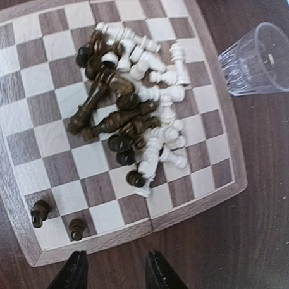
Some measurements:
**The board seen at 37,80: how far in front of the fingers, along the direction the hand points in centimetres?**
14.4 cm

**If I wanted my jaws lined up with the board seen at 37,80, how far would I slide sideways in centimetres?**
left by 7.7 cm

**In the end effector frame, what up/down move lines me up with the board seen at 37,80 in centimetres?**
up by 6.9 cm

